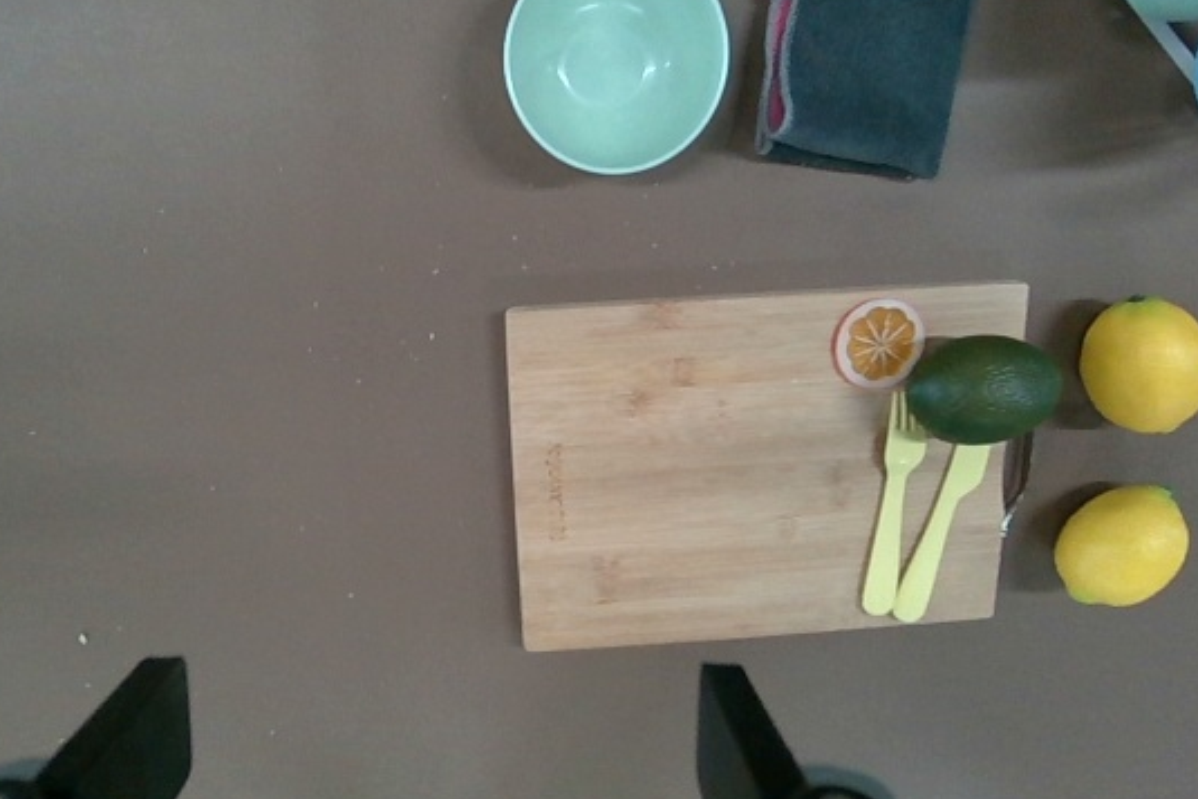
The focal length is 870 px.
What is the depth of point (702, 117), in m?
0.465
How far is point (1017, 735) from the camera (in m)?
0.644
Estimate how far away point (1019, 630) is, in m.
0.619
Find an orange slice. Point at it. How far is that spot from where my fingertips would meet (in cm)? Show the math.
Where the fingertips would meet: pixel (452, 684), depth: about 16.4 cm
Orange slice: pixel (878, 336), depth: about 54.0 cm
Ahead = object depth - fingertip depth = 54.0 - 16.4 = 37.6 cm
Right of the fingertips: about 24.2 cm
Down from the fingertips: about -8.0 cm
Distance = sqrt(ahead^2 + right^2 + down^2) = sqrt(37.6^2 + 24.2^2 + (-8.0)^2) = 45.4 cm
